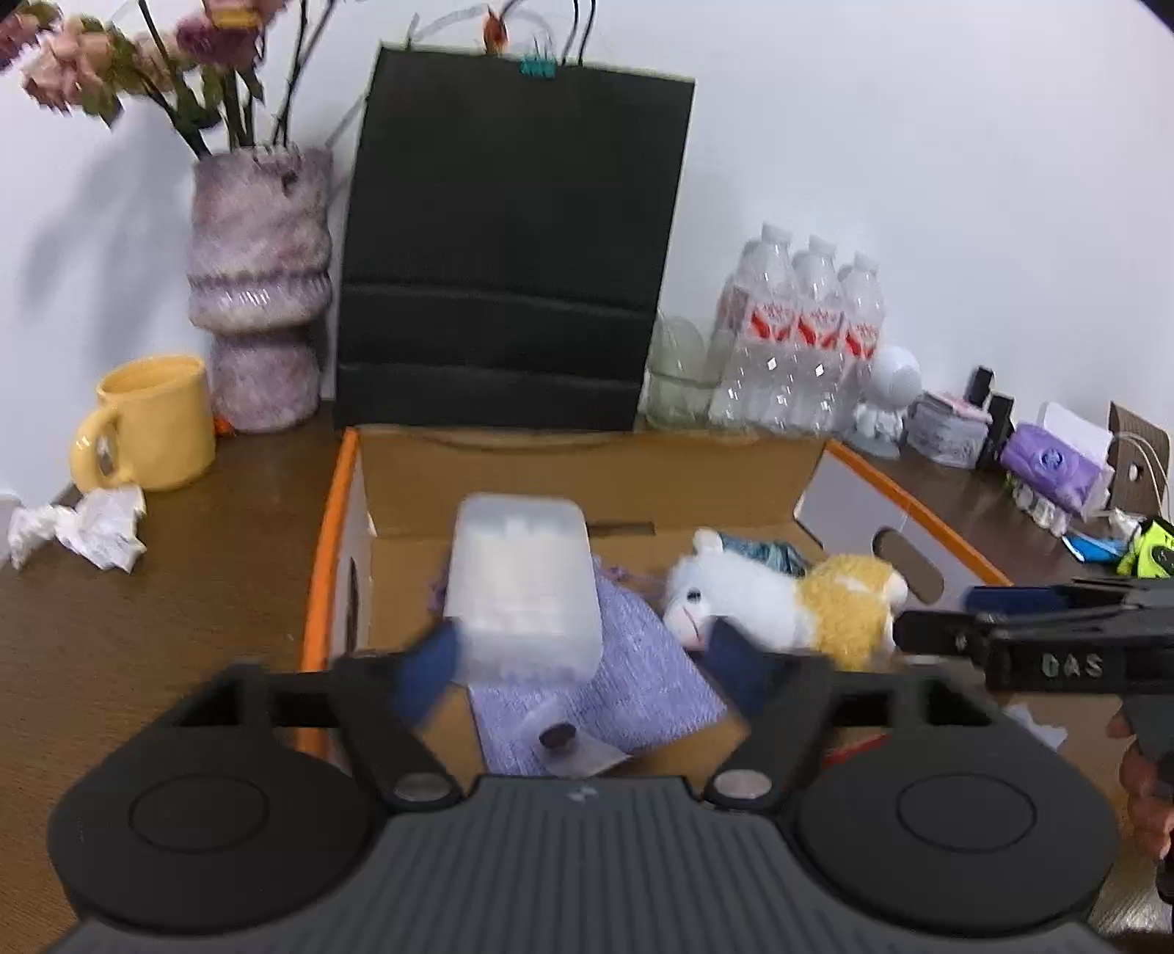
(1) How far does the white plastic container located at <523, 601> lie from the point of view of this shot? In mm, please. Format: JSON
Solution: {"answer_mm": 218}
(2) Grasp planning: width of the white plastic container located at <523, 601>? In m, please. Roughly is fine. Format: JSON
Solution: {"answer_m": 0.06}
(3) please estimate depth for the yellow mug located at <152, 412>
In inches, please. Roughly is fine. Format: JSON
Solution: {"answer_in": 11}
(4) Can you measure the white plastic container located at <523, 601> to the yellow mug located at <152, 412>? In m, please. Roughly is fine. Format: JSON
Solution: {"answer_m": 0.30}
